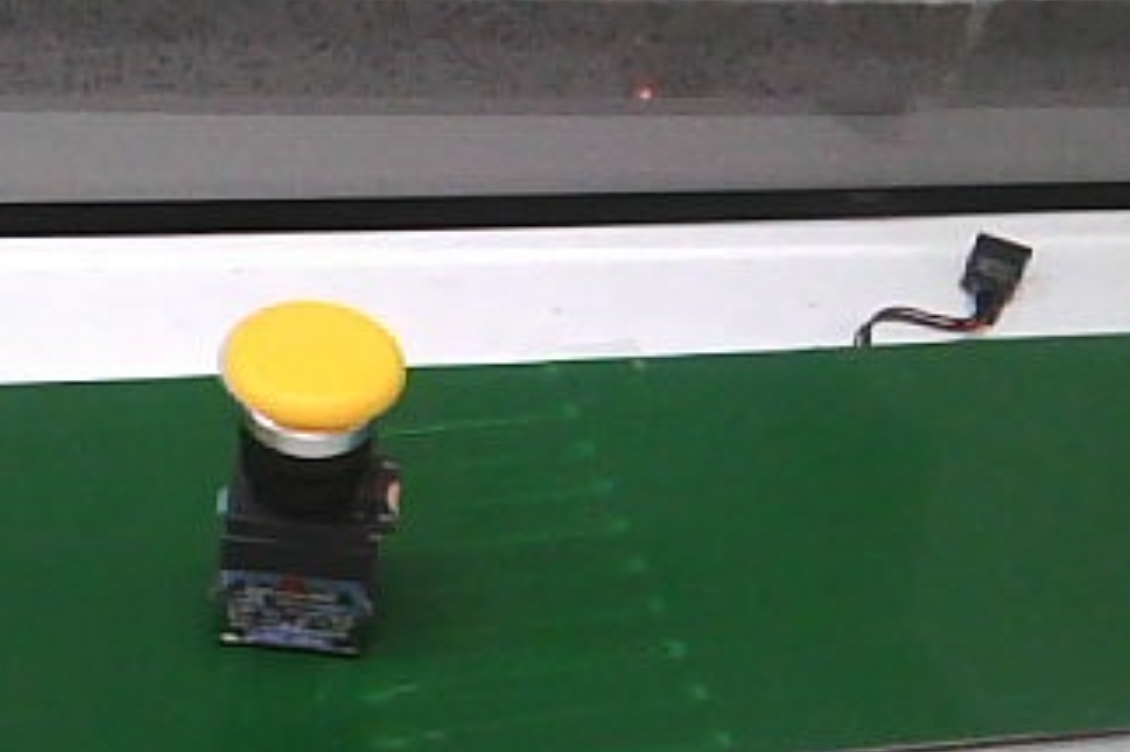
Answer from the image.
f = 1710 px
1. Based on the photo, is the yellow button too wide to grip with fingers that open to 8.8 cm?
nope
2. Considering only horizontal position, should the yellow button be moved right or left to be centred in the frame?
right
